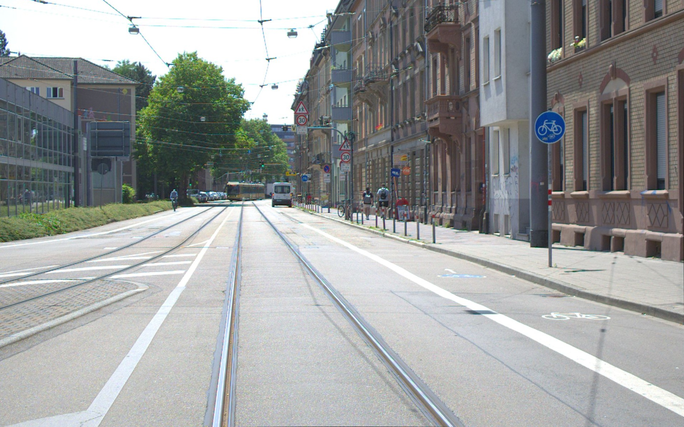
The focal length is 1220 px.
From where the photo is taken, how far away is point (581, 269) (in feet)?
70.9

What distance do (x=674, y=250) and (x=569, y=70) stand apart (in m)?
8.79

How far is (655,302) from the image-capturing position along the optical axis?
15.7m

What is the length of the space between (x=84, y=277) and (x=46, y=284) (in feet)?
5.69

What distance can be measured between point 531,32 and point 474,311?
20.2 m

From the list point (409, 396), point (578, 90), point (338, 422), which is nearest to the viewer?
point (338, 422)

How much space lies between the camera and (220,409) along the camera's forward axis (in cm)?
850

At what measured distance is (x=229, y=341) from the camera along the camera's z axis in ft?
39.6

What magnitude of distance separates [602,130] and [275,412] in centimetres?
2097

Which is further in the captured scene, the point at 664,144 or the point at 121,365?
the point at 664,144

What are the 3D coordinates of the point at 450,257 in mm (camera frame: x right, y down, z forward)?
(2505, 1089, 27665)

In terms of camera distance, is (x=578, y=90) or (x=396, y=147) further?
(x=396, y=147)

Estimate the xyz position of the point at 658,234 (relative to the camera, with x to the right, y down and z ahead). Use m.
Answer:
(6.27, 0.50, 24.01)

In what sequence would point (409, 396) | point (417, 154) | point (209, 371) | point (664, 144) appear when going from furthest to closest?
1. point (417, 154)
2. point (664, 144)
3. point (209, 371)
4. point (409, 396)

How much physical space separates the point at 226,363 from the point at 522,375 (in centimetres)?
261

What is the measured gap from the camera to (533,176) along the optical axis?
1399 inches

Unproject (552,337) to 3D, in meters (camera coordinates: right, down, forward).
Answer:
(2.18, 1.31, 12.48)

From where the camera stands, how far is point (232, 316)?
1483 cm

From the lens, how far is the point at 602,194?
2801 cm

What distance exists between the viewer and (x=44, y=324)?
45.2ft

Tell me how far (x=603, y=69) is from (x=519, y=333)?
16152mm

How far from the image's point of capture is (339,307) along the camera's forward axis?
15705mm

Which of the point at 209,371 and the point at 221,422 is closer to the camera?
the point at 221,422
